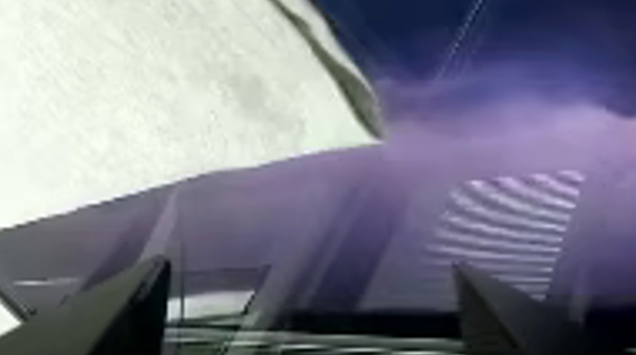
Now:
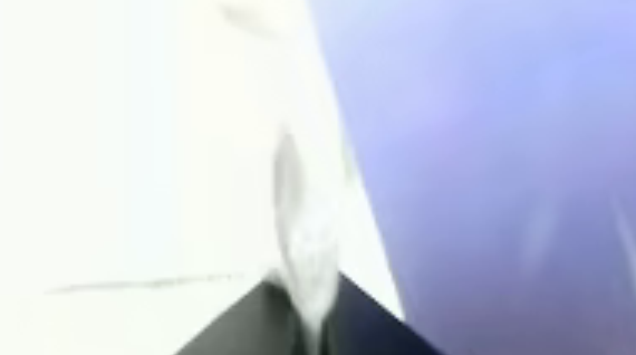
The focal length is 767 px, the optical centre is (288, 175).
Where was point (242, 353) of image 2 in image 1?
on the gripper
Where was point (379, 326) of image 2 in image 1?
on the gripper
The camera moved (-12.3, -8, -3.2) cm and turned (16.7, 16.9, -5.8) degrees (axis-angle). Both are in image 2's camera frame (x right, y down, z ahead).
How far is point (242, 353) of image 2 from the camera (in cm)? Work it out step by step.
Same point in image 1: it moves with the camera, so can't triangulate
Depth ≈ 11.5 cm
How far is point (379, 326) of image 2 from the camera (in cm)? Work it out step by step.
Same point in image 1: it moves with the camera, so can't triangulate
Depth ≈ 12.7 cm
